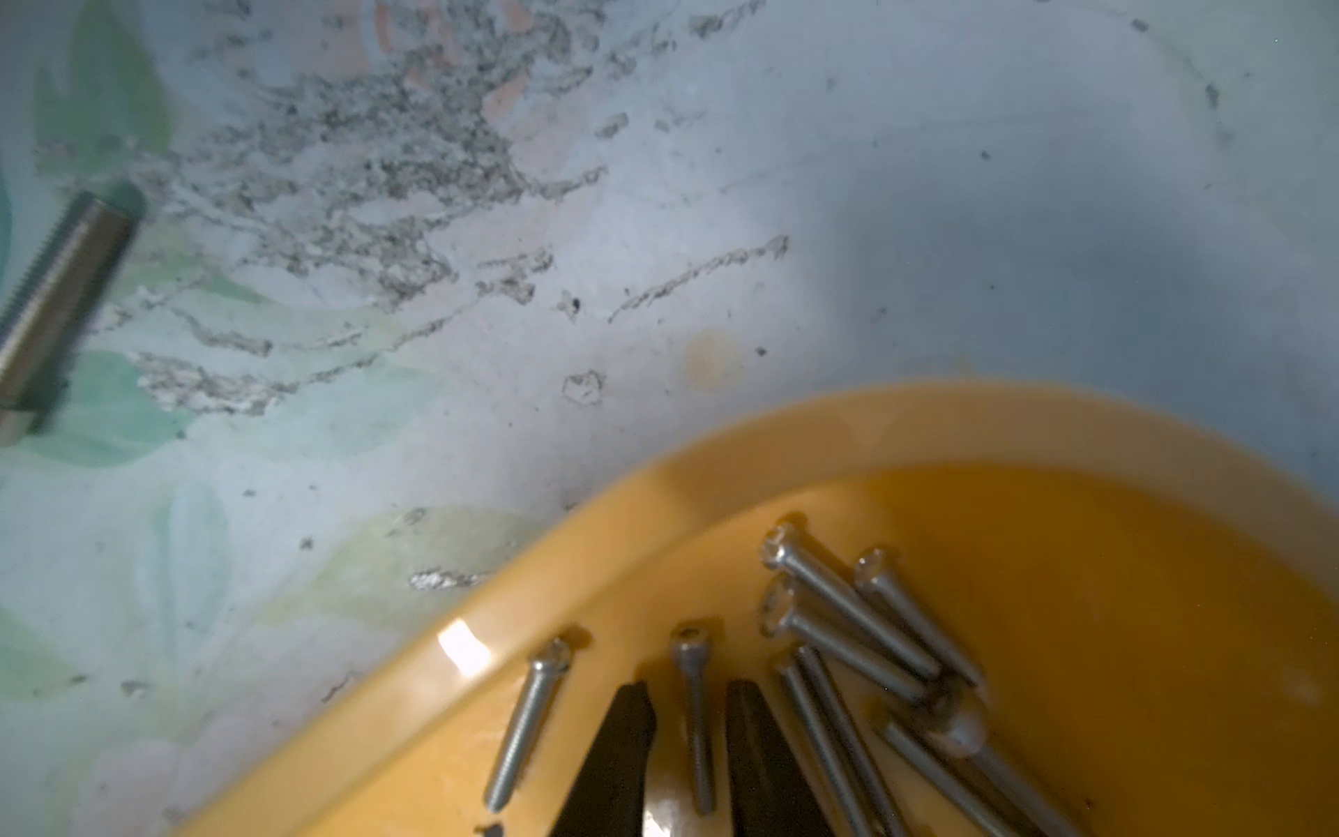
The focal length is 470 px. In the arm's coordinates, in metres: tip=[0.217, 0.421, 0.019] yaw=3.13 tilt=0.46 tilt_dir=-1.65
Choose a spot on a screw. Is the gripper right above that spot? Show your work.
Screw: pixel (788, 556)
Going straight down, the gripper lands at: (679, 702)
Error right in the picture ~ 0.021 m
Error up in the picture ~ 0.028 m
Picture right, in the arm's axes = (cos(yaw), sin(yaw)) = (cos(3.13), sin(3.13)) = (-1.000, 0.012)
Picture up, in the arm's axes = (-sin(yaw), cos(yaw)) = (-0.012, -1.000)
Move = error right * picture right + error up * picture up = 0.021 * (-1.000, 0.012) + 0.028 * (-0.012, -1.000) = (-0.021, -0.028) m
Goal = tip + move = (0.217, 0.421) + (-0.021, -0.028) = (0.196, 0.393) m
Length of the move = sqrt((-0.021)**2 + (-0.028)**2) = 0.035 m
Lined up (within 0.02 m)? 0.035 >= 0.02, so no
